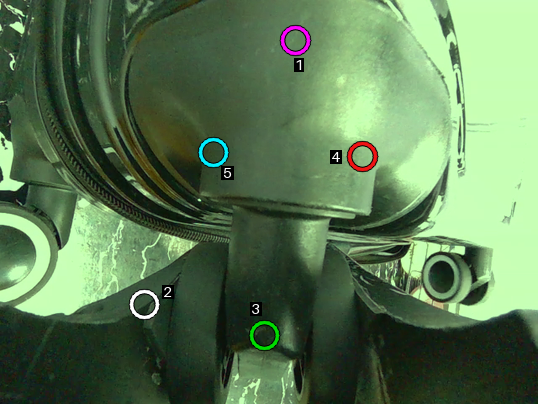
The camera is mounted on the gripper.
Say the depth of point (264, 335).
Somewhere near 9.2 cm.

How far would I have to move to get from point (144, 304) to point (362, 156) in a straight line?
They're about 6.3 cm apart.

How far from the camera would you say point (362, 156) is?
Approximately 8.1 cm.

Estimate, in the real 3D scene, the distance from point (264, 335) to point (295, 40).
About 7.6 cm, straight-line.

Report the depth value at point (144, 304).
Its depth is about 7.4 cm.

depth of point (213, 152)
Roughly 8.5 cm from the viewpoint.

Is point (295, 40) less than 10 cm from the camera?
Yep

